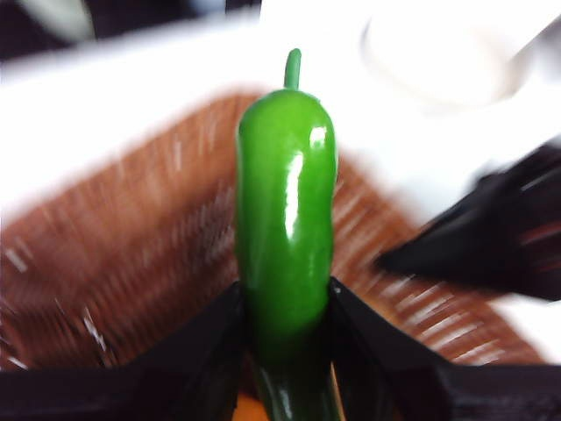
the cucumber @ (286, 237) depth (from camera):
10.7 cm.
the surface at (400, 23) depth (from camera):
55.0 cm.
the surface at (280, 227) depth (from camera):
10.6 cm.
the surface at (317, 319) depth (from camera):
11.4 cm.
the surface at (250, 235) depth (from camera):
11.0 cm.
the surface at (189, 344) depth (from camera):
8.8 cm.
